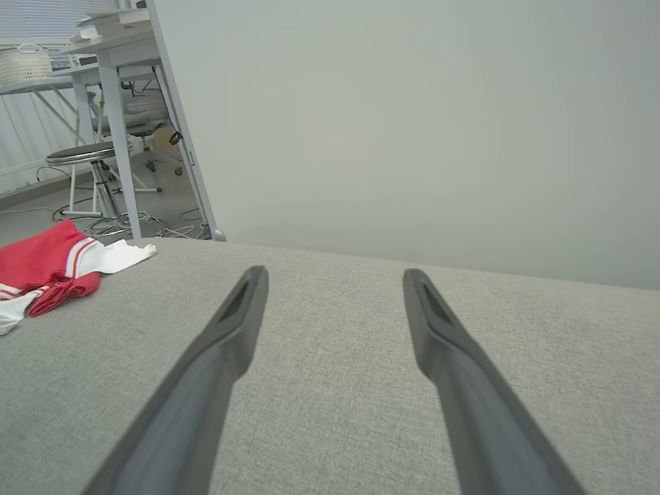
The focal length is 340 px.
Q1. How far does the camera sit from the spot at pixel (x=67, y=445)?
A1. ~24.3 cm

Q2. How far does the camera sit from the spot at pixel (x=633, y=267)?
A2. ~51.1 cm

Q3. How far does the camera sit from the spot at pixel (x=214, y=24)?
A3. ~64.4 cm

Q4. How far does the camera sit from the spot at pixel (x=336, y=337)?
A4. ~31.2 cm

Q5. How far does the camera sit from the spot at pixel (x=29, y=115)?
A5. ~253.3 cm

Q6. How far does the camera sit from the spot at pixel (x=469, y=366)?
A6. ~7.2 cm

